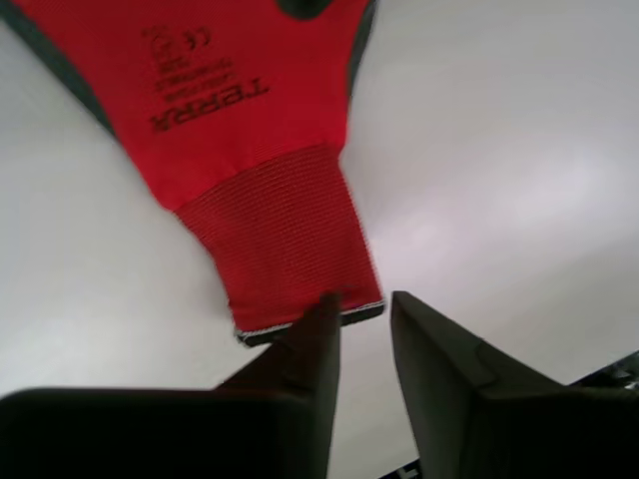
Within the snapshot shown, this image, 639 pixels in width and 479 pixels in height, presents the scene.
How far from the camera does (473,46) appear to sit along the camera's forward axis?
0.695ft

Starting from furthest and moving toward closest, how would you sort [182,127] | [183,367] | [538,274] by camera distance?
1. [538,274]
2. [183,367]
3. [182,127]

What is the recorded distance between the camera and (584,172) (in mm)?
268

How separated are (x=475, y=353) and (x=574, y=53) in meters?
0.247

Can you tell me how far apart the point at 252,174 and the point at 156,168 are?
39 mm

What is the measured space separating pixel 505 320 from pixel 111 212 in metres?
0.272

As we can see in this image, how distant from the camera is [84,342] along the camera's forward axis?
191 millimetres

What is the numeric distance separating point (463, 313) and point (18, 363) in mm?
261

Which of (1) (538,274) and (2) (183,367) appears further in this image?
(1) (538,274)

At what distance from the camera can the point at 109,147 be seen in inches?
6.61

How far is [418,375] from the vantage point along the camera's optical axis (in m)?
0.081

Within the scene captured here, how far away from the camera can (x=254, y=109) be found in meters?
0.157

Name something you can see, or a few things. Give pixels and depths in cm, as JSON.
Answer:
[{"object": "glove", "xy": [231, 129], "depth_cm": 15.7}]

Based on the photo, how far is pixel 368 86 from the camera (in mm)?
198

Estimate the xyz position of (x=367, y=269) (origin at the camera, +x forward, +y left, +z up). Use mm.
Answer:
(189, -19, -14)

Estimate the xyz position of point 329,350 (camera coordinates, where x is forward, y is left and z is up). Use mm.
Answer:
(72, 0, -20)

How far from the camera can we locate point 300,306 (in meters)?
0.187

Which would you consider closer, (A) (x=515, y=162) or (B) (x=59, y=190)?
(B) (x=59, y=190)
